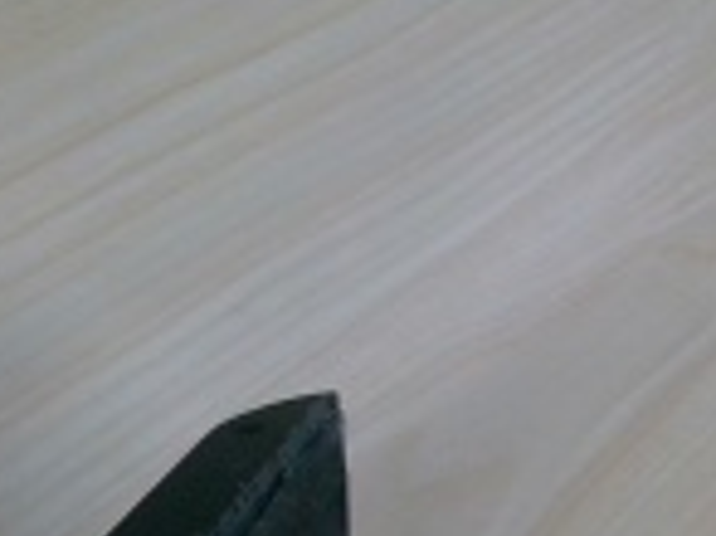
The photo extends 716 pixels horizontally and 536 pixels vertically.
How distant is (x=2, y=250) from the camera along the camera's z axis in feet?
0.922

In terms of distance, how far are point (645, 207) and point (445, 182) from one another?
57mm

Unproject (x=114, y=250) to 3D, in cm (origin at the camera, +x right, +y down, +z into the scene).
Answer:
(-5.7, -0.3, 28.2)

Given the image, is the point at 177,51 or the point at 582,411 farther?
the point at 177,51

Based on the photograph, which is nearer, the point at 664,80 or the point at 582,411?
the point at 582,411

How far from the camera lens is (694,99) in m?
0.315

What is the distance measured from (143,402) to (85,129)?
77 millimetres

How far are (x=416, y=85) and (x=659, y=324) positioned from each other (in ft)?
0.317

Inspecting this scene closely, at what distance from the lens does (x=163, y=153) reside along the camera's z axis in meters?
0.296

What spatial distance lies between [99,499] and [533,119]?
0.504 ft

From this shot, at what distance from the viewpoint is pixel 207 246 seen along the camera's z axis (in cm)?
28.3

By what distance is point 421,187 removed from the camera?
29.4cm

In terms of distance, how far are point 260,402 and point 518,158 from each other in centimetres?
10.0

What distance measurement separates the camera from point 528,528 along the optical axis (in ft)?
0.817

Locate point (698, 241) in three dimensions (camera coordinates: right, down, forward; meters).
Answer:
(0.096, -0.009, 0.291)

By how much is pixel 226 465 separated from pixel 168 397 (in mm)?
182

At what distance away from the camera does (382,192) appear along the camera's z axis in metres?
0.293

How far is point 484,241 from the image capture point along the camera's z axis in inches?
11.30

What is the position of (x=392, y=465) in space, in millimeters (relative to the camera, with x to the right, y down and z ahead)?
(8, 47, 256)

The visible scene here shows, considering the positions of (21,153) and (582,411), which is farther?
(21,153)

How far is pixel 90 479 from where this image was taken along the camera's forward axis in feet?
0.834
